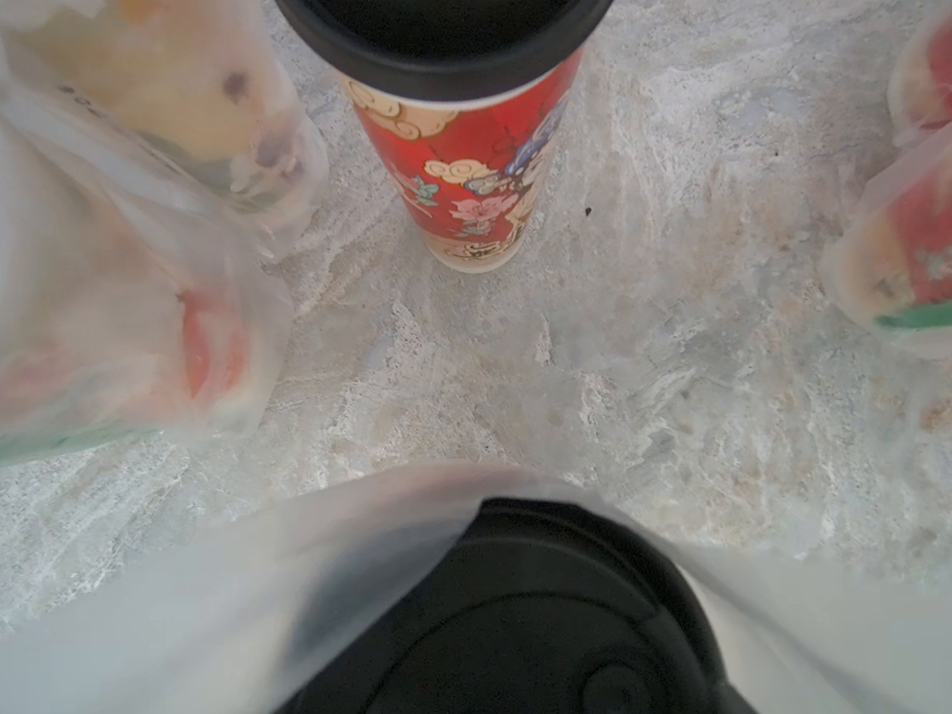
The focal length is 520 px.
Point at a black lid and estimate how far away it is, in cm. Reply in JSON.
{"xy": [434, 24], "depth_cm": 11.1}
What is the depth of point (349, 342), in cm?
28.2
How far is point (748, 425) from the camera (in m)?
0.281
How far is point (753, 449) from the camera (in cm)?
28.0
